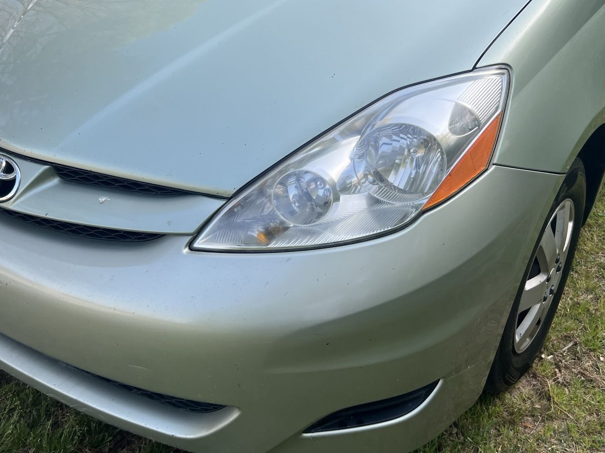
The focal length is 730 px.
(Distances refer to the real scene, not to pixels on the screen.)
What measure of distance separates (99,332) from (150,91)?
21.7 inches

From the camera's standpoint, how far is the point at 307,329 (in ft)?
4.55

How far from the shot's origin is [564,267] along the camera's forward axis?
7.41ft

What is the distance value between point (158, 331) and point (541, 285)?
3.72ft

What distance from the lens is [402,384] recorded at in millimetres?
1547

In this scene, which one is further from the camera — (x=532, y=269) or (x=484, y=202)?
(x=532, y=269)

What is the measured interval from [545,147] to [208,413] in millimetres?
955

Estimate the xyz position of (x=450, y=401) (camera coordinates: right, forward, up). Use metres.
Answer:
(0.34, 1.70, -0.40)

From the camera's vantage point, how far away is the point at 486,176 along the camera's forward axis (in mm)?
1521

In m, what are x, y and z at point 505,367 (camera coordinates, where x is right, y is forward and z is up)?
(0.55, 2.01, -0.38)

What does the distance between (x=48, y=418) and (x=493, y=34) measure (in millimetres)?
1552

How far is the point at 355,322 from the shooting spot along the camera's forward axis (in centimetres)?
140

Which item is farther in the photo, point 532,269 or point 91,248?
point 532,269

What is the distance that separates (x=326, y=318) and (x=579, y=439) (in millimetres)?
1104

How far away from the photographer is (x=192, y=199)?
1.50 metres

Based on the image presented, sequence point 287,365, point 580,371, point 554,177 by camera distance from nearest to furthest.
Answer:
point 287,365 < point 554,177 < point 580,371

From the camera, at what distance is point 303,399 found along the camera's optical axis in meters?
1.49

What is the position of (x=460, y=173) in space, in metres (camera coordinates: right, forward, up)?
(0.33, 1.50, 0.11)

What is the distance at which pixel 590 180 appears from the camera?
2.29 metres

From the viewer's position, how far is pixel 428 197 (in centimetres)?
148

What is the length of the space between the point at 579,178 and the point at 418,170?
0.77 meters

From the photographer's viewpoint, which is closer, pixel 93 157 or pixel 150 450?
pixel 93 157

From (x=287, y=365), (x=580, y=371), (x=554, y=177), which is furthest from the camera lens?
(x=580, y=371)
